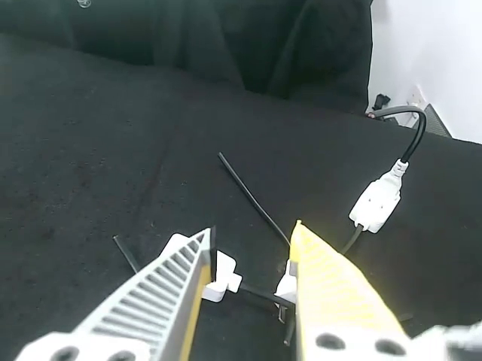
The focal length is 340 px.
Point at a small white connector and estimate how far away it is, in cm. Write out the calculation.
Position in the image: (377, 202)
Edge pixels: (362, 225), (403, 163)
Size in pixels = sqrt((403 - 362)**2 + (225 - 163)**2) = 74 px
Actual size ~ 6.3 cm
Distance from the camera = focal length * actual size / size in pixels = 340 * 6.3 / 74 = 28.9 cm
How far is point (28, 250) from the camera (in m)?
0.234
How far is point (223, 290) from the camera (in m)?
0.224
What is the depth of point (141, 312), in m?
0.085
